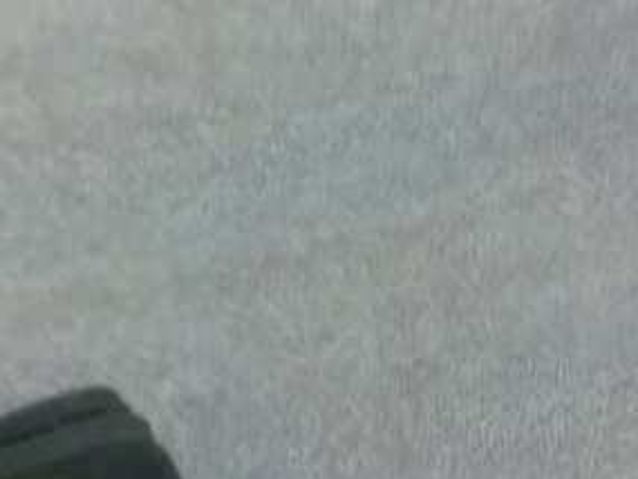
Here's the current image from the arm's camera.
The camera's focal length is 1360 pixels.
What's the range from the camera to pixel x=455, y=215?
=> 449 mm
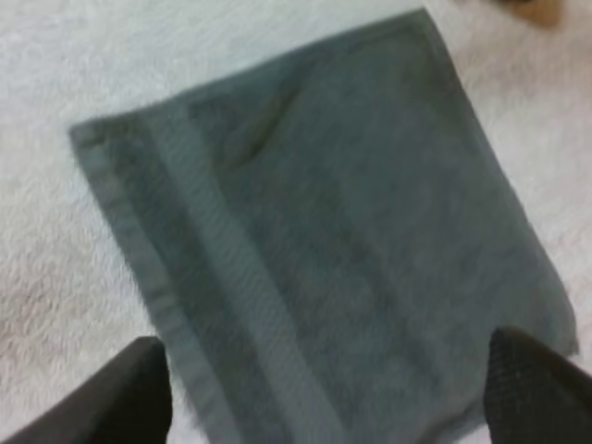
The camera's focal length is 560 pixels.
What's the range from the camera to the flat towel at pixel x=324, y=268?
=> 365 mm
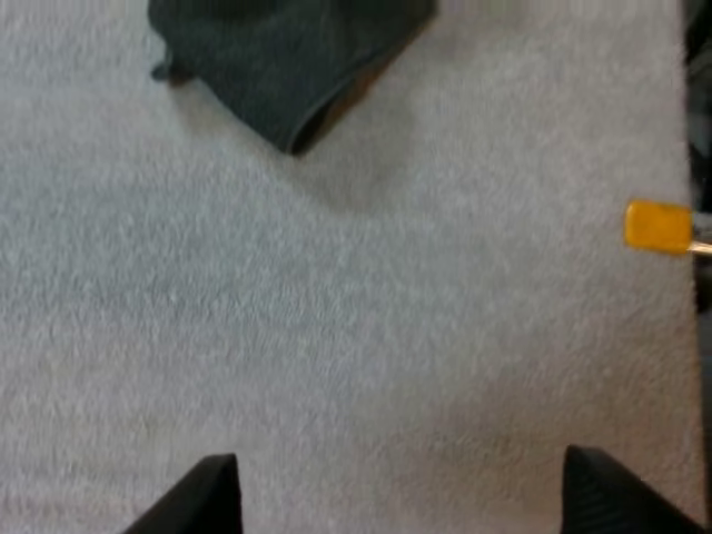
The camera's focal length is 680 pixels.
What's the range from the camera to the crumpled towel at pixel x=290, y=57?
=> 366 mm
